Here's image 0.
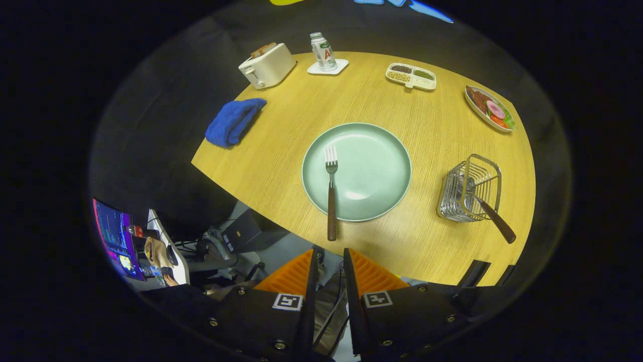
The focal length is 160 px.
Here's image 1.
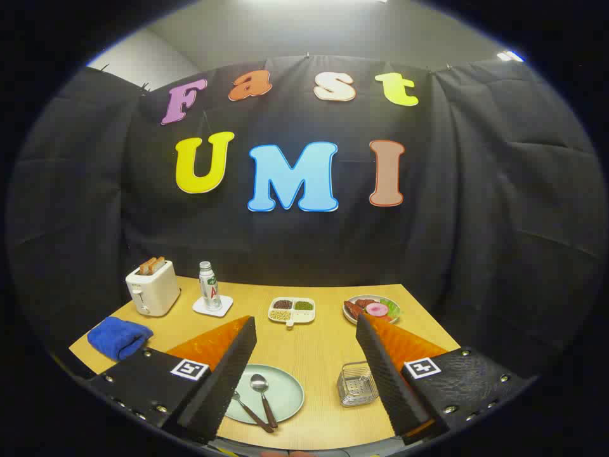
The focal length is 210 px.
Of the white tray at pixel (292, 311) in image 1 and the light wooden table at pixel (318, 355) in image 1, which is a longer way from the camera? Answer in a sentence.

Out of the white tray at pixel (292, 311) in image 1 and the light wooden table at pixel (318, 355) in image 1, the one further from the camera is the white tray.

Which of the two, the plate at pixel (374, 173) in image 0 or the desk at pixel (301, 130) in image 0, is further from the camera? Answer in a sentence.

When the plate at pixel (374, 173) in image 0 and the desk at pixel (301, 130) in image 0 are compared by camera distance, the farther is the desk.

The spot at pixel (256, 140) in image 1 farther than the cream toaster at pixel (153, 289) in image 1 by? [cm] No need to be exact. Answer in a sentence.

From the camera, the spot at pixel (256, 140) in image 1 is more distant than the cream toaster at pixel (153, 289) in image 1 by 28 cm.

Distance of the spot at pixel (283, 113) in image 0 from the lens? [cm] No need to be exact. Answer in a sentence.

Along the camera's viewing axis, the spot at pixel (283, 113) in image 0 is 42 cm out.

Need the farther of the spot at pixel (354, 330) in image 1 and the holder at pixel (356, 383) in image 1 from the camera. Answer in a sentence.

Comparing the spot at pixel (354, 330) in image 1 with the holder at pixel (356, 383) in image 1, the object at greater depth is the spot at pixel (354, 330) in image 1.

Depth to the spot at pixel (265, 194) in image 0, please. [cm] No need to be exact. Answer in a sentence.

From the lens, the spot at pixel (265, 194) in image 0 is about 35 cm away.

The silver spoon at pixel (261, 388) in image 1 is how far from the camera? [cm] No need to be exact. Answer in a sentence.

The depth of the silver spoon at pixel (261, 388) in image 1 is 30 cm.

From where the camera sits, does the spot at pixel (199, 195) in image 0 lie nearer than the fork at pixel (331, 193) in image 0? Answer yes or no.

No.

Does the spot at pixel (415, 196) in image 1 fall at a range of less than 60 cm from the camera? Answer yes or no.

No.

